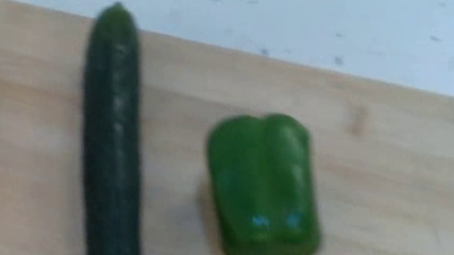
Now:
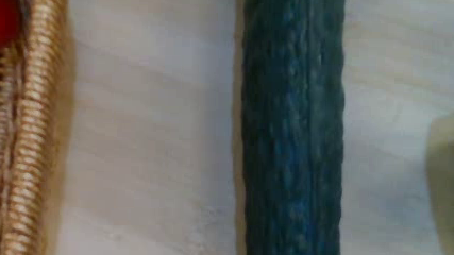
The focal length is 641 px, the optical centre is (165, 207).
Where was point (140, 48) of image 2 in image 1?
[27, 138]
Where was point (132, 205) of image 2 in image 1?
[20, 234]
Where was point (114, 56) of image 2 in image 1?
[10, 144]
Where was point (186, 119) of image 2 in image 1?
[55, 179]
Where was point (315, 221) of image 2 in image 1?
[120, 226]
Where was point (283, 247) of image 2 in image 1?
[102, 242]
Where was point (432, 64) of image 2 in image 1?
[200, 138]
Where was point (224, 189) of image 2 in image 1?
[78, 219]
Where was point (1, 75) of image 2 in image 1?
out of view
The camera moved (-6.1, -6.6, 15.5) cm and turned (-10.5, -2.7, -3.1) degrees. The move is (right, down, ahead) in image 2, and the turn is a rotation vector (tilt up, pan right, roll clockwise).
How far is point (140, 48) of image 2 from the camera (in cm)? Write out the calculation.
Same point in image 1: (27, 138)
Lens distortion: small
Without the rotation = (27, 138) rotated by (10.5, 2.7, 3.1) degrees = (61, 10)
Shift in x = 61 − 140 = -79 px
Pixels from centre = 61 − 165 = -104 px
Depth = (focal length × move right − pixels from centre × move ahead) ÷ shift = (641 × (-6.1) − (-104) × 15.5) ÷ (-79) = (-3910.1 − (-1612)) ÷ (-79) = -2298.1 ÷ (-79) = 29.1 cm
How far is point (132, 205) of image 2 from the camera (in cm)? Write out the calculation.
Same point in image 1: (20, 234)
Lens distortion: small
Without the rotation = (20, 234) rotated by (10.5, 2.7, 3.1) degrees = (52, 109)
Shift in y = 109 − 205 = -96 px
Pixels from centre = 109 − 207 = -98 px
Depth = (focal length × move down − pixels from centre × move ahead) ÷ shift = (641 × (-6.6) − (-98) × 15.5) ÷ (-96) = (-4230.6 − (-1519)) ÷ (-96) = -2711.6 ÷ (-96) = 28.2 cm
